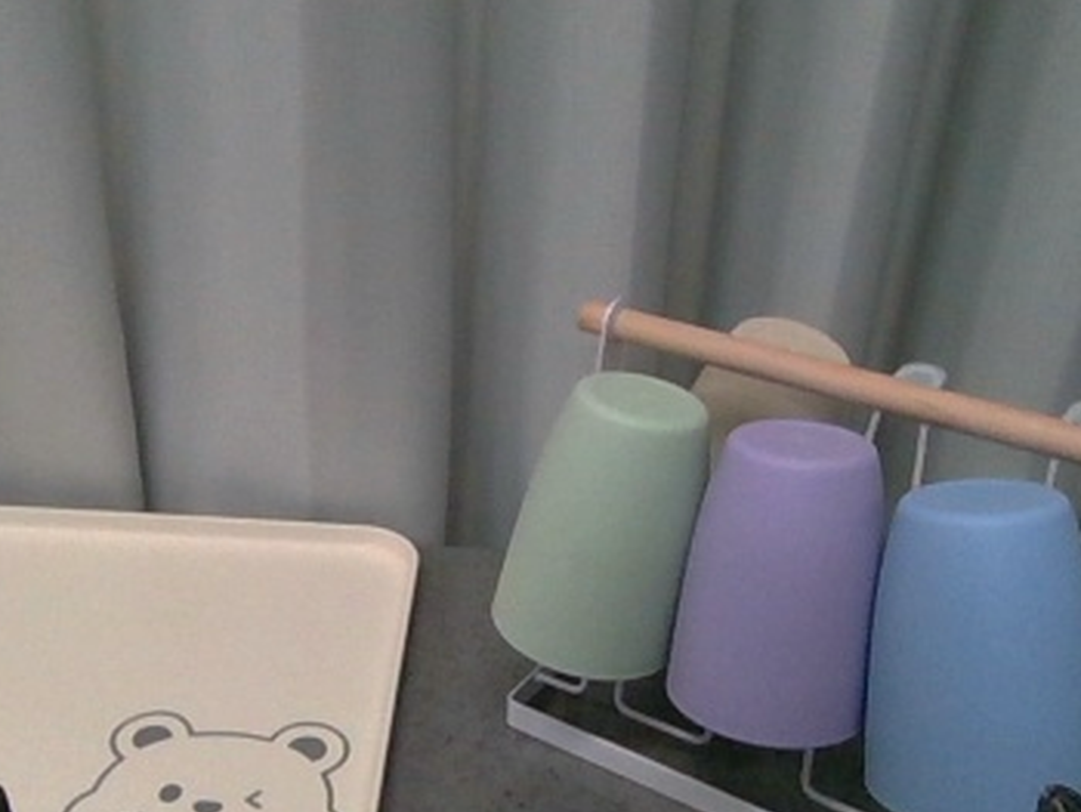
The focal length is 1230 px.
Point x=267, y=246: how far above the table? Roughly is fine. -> 17 cm
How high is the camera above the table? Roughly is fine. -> 35 cm
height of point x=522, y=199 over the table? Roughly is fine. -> 19 cm
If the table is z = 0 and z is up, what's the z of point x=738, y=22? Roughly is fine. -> 27 cm
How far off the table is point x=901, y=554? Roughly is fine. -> 14 cm
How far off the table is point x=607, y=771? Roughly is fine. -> 0 cm
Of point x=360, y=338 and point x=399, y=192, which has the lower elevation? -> Point x=360, y=338
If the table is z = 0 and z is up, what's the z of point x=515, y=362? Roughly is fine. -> 10 cm
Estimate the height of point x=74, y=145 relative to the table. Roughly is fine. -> 22 cm
